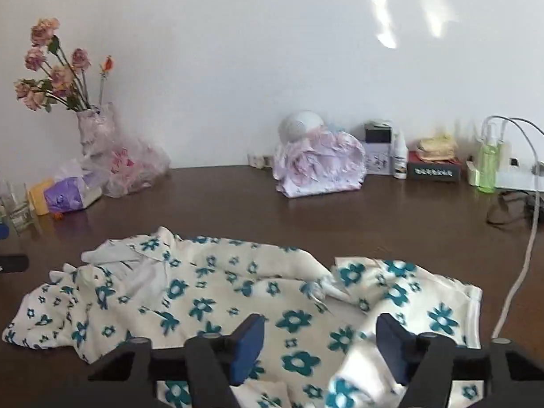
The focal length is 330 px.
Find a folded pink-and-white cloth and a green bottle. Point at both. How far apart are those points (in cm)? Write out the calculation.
Folded pink-and-white cloth: pixel (319, 165), depth: about 57.0 cm
Green bottle: pixel (488, 165), depth: about 53.9 cm
Difference across the image: about 30.8 cm
Depth difference = 57.0 - 53.9 = 3.1 cm
Total distance = sqrt(difference across the image^2 + depth difference^2) = sqrt(30.8^2 + 3.1^2) = 31.0 cm
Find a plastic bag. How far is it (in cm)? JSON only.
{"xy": [137, 170], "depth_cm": 74.4}
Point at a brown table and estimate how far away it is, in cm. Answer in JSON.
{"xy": [365, 225], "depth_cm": 46.7}
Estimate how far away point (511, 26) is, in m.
0.496
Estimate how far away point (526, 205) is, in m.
0.480
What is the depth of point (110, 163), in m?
0.750
